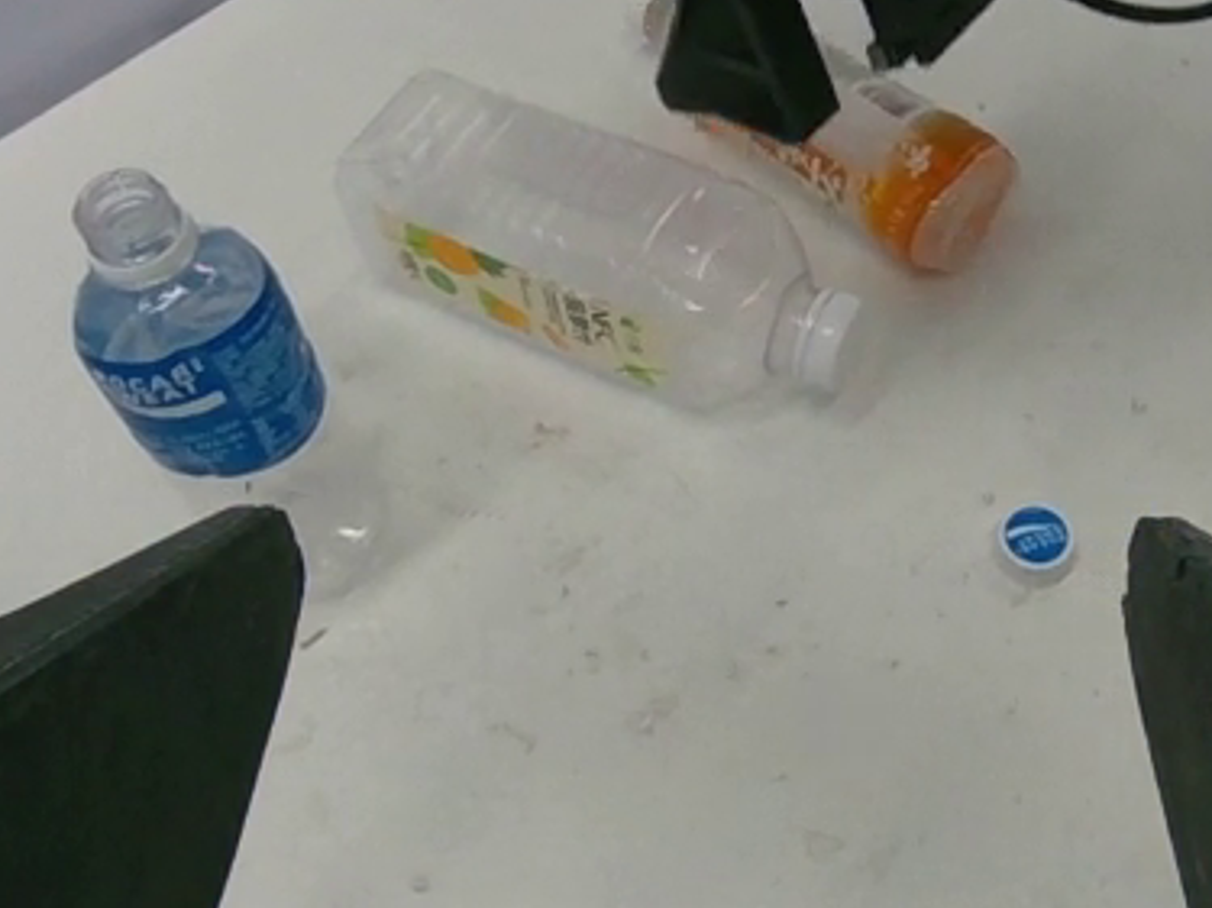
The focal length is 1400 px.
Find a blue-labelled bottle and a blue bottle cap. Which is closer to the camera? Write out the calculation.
Blue-labelled bottle: pixel (195, 350), depth ≈ 42.9 cm
Blue bottle cap: pixel (1032, 528), depth ≈ 54.2 cm
Depths: 42.9 < 54.2
Closer: blue-labelled bottle
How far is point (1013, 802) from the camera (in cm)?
49.8
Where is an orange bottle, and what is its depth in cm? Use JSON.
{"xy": [900, 163], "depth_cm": 59.6}
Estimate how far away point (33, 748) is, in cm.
9.7
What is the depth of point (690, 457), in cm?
58.7
